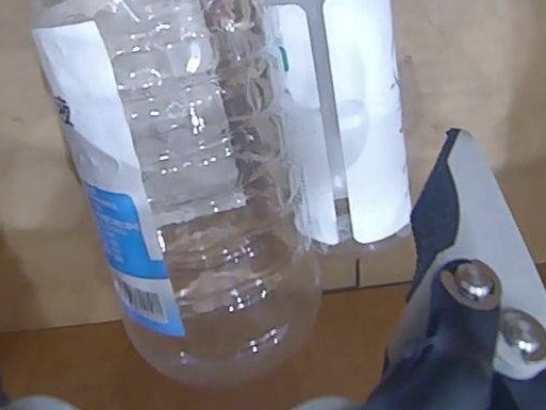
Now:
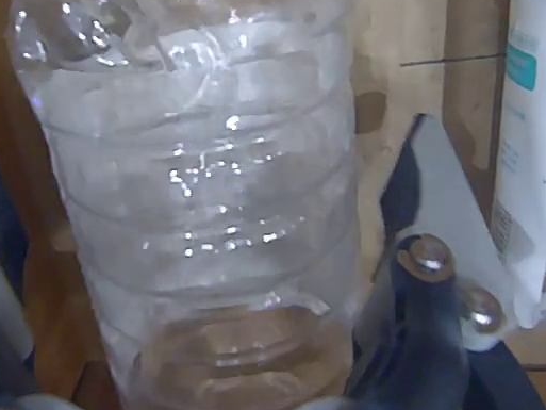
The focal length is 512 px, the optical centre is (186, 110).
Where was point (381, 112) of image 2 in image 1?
hidden
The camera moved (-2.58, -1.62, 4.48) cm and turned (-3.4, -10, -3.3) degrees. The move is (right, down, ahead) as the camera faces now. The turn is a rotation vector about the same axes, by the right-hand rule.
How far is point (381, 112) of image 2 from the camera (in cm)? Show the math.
Same point in image 1: hidden, so can't triangulate
Depth by eye ≈ 13.6 cm
